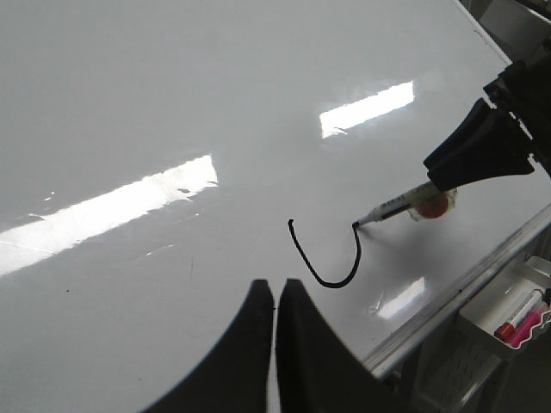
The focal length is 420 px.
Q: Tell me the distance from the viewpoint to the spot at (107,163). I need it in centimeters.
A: 30.7 centimeters
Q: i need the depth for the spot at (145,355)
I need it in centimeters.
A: 26.1 centimeters
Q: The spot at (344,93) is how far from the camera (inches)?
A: 18.8 inches
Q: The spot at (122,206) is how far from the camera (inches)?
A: 11.7 inches
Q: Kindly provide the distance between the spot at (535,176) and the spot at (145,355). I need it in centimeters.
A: 55.9 centimeters
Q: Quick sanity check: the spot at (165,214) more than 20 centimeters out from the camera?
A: yes
